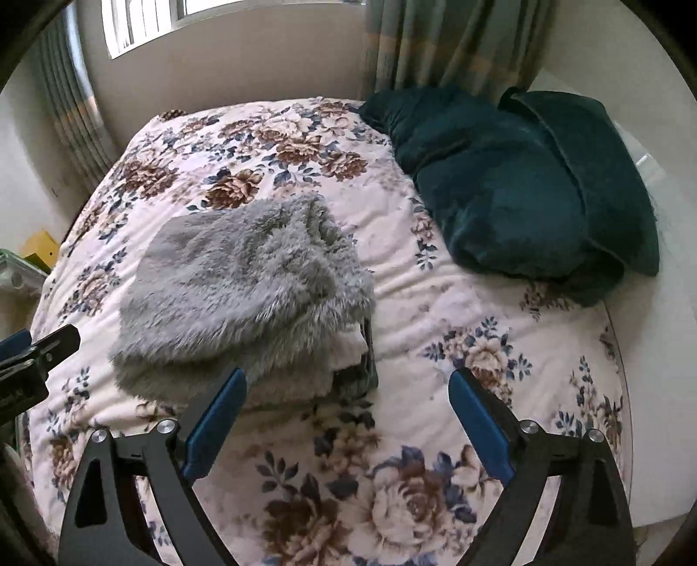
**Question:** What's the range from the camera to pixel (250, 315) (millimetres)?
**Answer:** It's 177 millimetres away.

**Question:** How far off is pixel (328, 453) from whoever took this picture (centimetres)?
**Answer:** About 35.3 centimetres from the camera.

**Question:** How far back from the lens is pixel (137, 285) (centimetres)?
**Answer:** Looks like 22.9 centimetres.

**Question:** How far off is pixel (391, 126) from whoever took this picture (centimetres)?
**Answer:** Roughly 74.6 centimetres from the viewpoint.

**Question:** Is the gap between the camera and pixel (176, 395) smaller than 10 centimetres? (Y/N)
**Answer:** N.

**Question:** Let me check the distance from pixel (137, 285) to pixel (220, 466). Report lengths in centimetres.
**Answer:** roughly 29.5 centimetres

